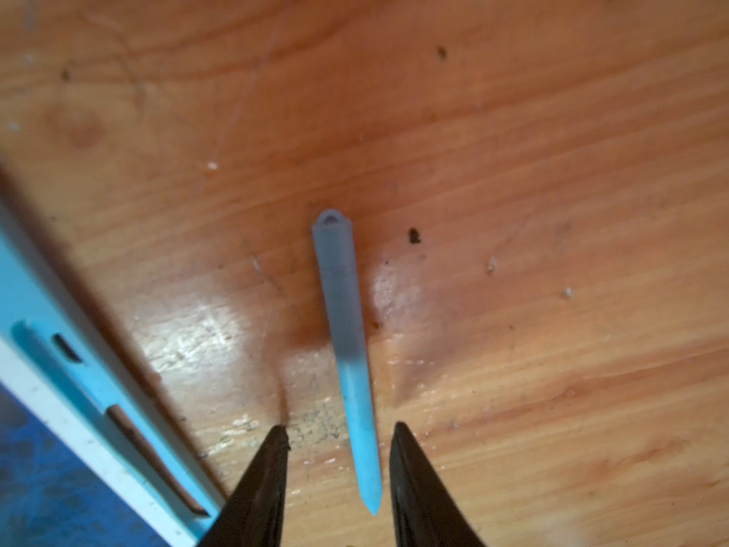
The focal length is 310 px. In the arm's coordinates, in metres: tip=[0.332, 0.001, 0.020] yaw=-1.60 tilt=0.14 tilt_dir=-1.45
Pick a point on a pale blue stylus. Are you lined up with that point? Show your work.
Pale blue stylus: pixel (332, 229)
Going straight down, the gripper lands at: (340, 424)
Offset right in the image ≈ -0.003 m
Offset up in the image ≈ 0.064 m
Image right, in the arm's axes = (cos(yaw), sin(yaw)) = (cos(-1.60), sin(-1.60)) = (-0.029, -1.000)
Image up, in the arm's axes = (-sin(yaw), cos(yaw)) = (1.000, -0.029)
Move = offset right × image right + offset up × image up = -0.003 × (-0.029, -1.000) + 0.064 × (1.000, -0.029) = (0.064, 0.001) m
Target = tip + move = (0.332, 0.001) + (0.064, 0.001) = (0.396, 0.002) m
Distance to move = √(0.064² + 0.001²) = 0.064 m
Lined up (within 0.02 m)? 0.064 ≥ 0.02, so no
